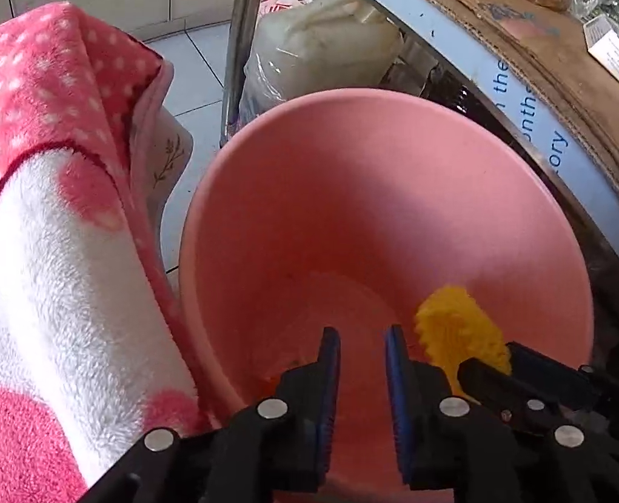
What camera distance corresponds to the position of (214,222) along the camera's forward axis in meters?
0.167

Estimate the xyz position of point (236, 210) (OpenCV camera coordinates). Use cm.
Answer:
(-3.8, -2.1, 19.0)

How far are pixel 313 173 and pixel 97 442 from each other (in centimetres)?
20.2

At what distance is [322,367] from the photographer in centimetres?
9.9

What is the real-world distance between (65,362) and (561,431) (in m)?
0.122

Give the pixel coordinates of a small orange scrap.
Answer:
(271, 382)

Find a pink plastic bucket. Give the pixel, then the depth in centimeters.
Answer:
(368,173), 26.0 centimeters

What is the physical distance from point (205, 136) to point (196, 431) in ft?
2.367

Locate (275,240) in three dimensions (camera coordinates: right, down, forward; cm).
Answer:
(-2.4, -0.8, 26.8)

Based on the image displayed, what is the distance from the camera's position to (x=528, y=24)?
0.190 meters

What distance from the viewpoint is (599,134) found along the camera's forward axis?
0.154m

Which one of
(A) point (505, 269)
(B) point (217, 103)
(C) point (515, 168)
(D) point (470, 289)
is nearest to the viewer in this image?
(C) point (515, 168)

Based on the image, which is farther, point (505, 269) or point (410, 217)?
point (410, 217)

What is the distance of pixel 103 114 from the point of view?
0.500 feet

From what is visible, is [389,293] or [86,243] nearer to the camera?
[86,243]

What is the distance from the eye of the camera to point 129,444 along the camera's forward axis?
0.077 metres

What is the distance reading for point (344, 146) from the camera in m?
0.235

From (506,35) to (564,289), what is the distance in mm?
163

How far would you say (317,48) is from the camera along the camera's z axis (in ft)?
1.254
